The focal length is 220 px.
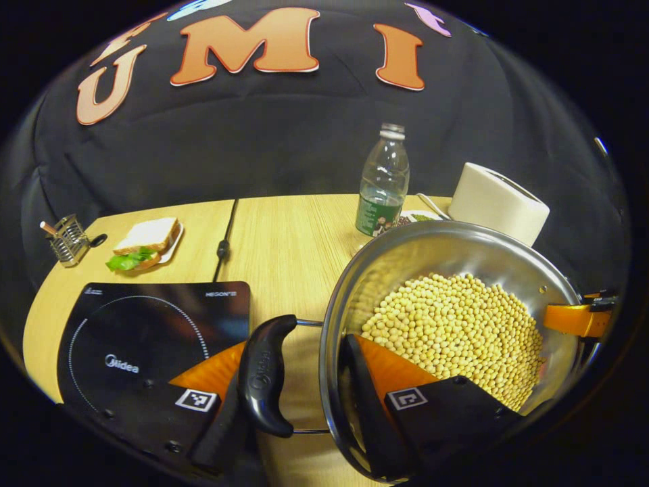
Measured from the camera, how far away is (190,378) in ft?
0.227

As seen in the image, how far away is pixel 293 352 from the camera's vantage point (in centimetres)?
21.2

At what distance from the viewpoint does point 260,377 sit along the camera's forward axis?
79 mm

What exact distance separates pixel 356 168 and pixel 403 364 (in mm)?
512

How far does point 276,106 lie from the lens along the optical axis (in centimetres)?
36.8

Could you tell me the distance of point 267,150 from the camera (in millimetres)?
439

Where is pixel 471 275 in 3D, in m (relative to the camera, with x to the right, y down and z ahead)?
(0.182, 0.043, 0.214)

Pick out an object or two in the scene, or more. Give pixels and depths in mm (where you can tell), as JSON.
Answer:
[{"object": "induction cooktop", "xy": [151, 331], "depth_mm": 143}, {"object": "water bottle", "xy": [384, 182]}, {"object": "black side handle", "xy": [264, 375], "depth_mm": 81}, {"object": "wooden table", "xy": [286, 237], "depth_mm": 385}, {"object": "sandwich", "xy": [147, 240], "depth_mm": 268}]

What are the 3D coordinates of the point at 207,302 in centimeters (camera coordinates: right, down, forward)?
(-12.2, 7.1, 19.3)

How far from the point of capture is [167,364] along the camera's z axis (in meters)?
0.121

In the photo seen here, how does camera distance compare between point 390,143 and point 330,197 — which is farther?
point 330,197

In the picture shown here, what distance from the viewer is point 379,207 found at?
279 mm

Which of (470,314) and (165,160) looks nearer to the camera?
(470,314)

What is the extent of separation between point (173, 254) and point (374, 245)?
13.26 inches

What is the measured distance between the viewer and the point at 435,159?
1.696ft

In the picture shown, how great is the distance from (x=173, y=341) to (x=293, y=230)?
0.997 ft

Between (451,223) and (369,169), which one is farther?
(369,169)

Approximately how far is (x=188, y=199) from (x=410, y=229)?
544mm
